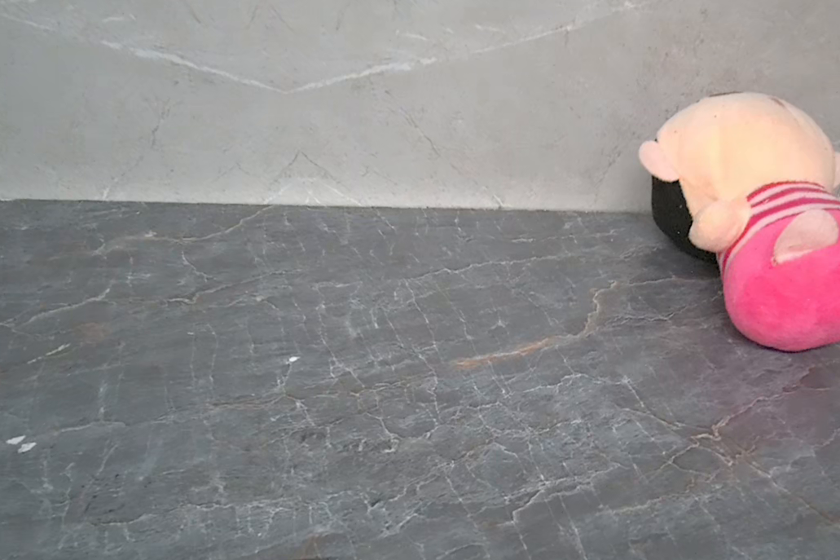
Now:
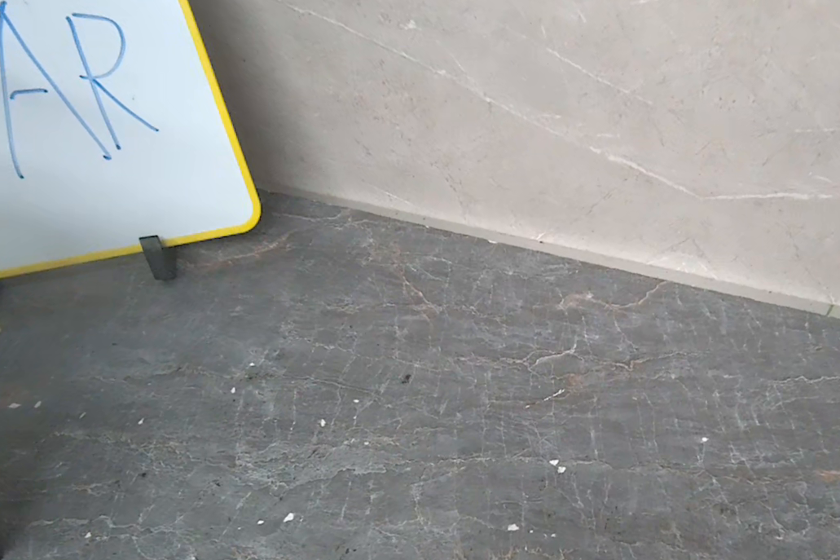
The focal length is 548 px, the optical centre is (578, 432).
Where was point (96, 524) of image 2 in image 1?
out of view
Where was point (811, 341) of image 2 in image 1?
[462, 235]
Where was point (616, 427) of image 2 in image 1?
[146, 373]
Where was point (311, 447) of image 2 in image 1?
out of view
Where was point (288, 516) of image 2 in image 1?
out of view
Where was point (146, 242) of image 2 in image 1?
out of view
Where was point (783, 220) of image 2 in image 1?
[396, 104]
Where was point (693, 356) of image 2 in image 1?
[294, 274]
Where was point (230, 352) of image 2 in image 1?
out of view
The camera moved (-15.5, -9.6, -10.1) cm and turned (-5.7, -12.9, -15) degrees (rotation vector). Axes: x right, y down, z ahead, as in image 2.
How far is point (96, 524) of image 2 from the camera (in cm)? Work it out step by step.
In image 1: out of view, so can't triangulate
Depth ≈ 32.7 cm
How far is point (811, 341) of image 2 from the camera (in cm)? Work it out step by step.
In image 1: (462, 235)
Lens distortion: small, but non-square pixels can throw off triangulation
Depth ≈ 46.5 cm
